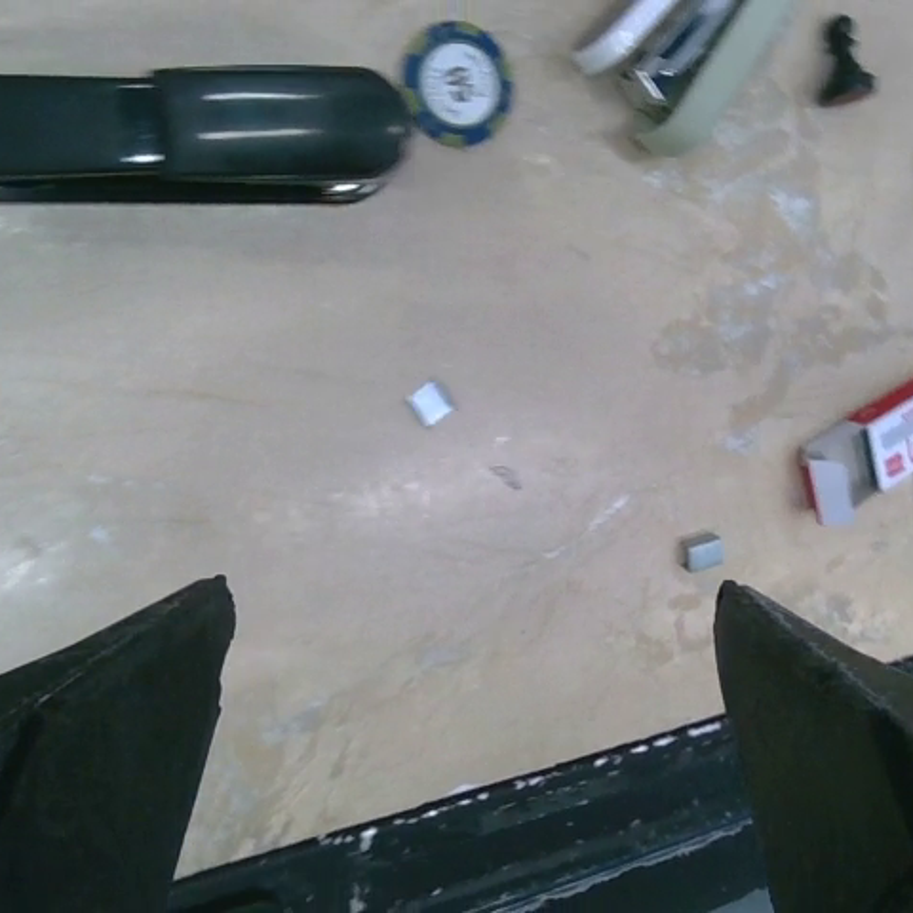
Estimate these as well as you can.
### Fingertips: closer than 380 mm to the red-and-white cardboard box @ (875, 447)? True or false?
True.

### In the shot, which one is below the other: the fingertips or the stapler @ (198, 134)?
The fingertips.

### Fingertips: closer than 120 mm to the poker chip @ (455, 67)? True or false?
False.

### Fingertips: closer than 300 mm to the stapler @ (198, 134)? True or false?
True.

